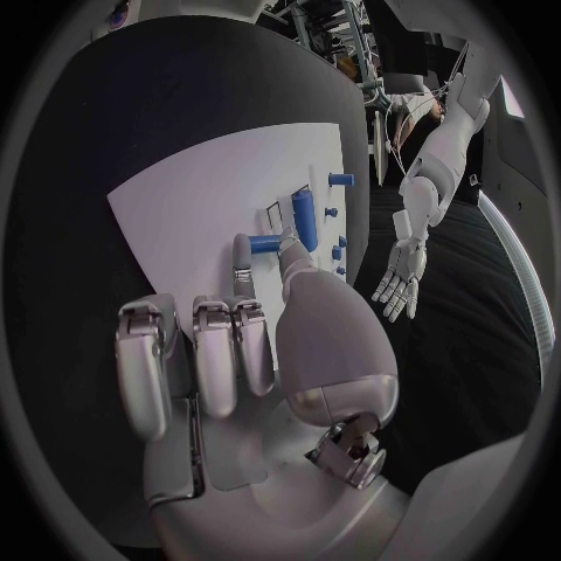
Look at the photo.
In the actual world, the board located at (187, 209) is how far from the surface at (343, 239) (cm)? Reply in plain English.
The distance from the board located at (187, 209) to the surface at (343, 239) is 31.0cm.
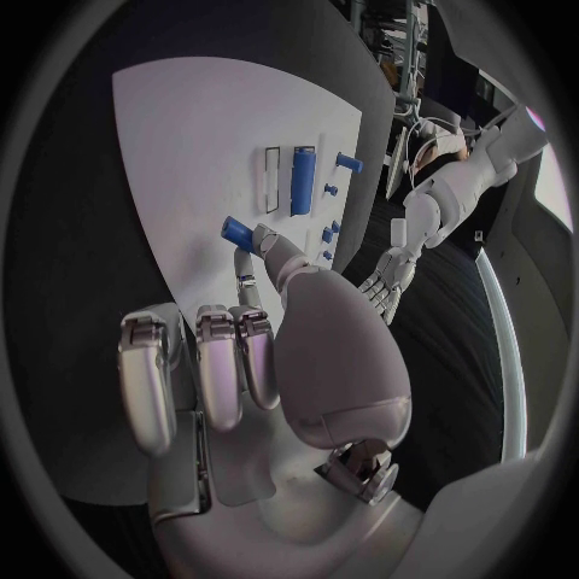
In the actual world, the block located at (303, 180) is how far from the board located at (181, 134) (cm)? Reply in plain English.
The distance from the block located at (303, 180) to the board located at (181, 134) is 12.8cm.
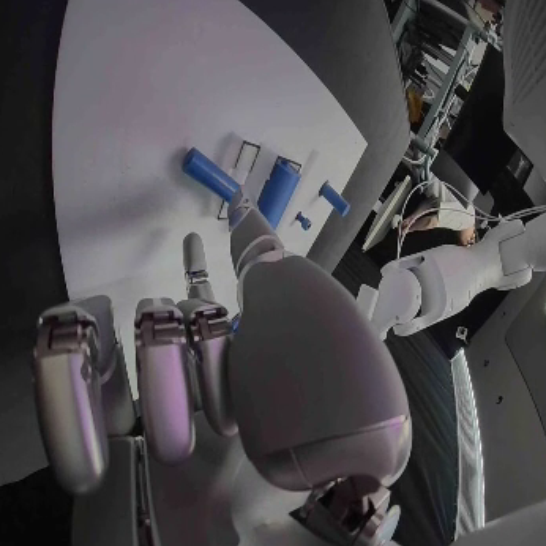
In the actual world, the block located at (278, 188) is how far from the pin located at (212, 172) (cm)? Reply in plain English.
The distance from the block located at (278, 188) to the pin located at (212, 172) is 6.4cm.
